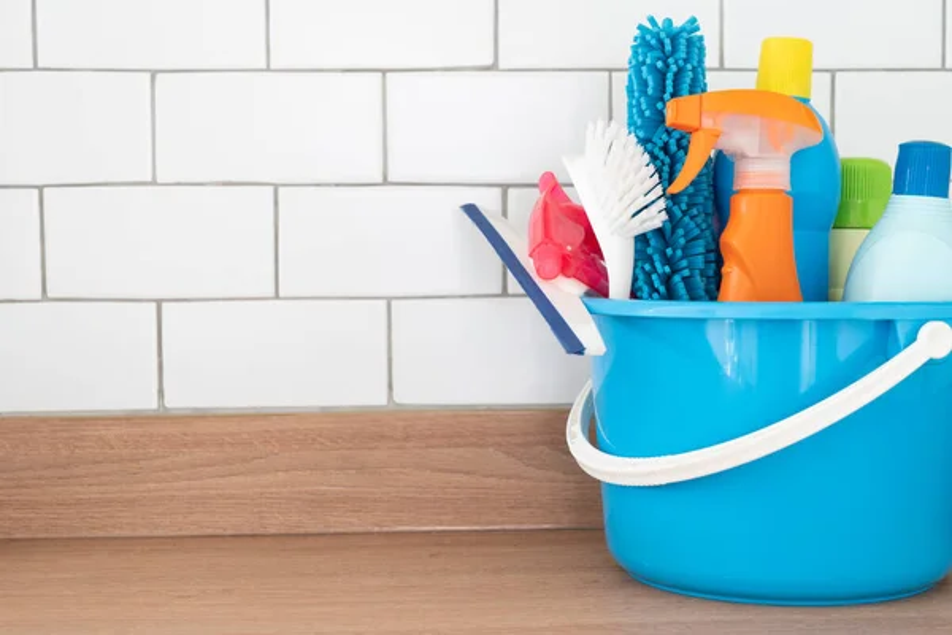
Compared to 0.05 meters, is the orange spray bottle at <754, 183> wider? Yes.
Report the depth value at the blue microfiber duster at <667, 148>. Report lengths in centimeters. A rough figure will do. Approx. 122 centimeters.
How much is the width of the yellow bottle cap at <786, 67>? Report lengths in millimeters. Approx. 43 millimeters.
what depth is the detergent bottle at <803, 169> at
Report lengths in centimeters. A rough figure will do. Approx. 124 centimeters.
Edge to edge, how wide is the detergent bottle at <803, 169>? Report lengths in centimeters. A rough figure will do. Approx. 9 centimeters.
